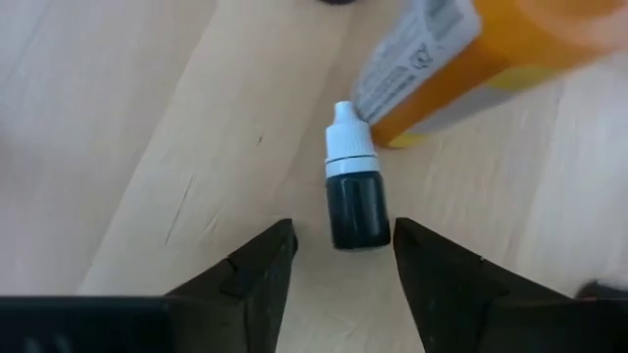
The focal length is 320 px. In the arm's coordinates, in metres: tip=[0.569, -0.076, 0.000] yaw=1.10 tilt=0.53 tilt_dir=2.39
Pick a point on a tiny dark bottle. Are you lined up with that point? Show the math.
Tiny dark bottle: at (354, 191)
Going straight down, the gripper lands at: (346, 235)
Offset right in the image ≈ -0.002 m
Offset up in the image ≈ 0.013 m
Image right, in the arm's axes = (cos(yaw), sin(yaw)) = (cos(1.10), sin(1.10)) = (0.454, 0.891)
Image up, in the arm's axes = (-sin(yaw), cos(yaw)) = (-0.891, 0.454)
Move = offset right × image right + offset up × image up = -0.002 × (0.454, 0.891) + 0.013 × (-0.891, 0.454) = (-0.012, 0.004) m
New position = tip + move = (0.569, -0.076) + (-0.012, 0.004) = (0.557, -0.072) m
Distance to move = √((-0.012)² + 0.004²) = 0.013 m
Lined up (within 0.02 m)? 0.013 < 0.02, so yes
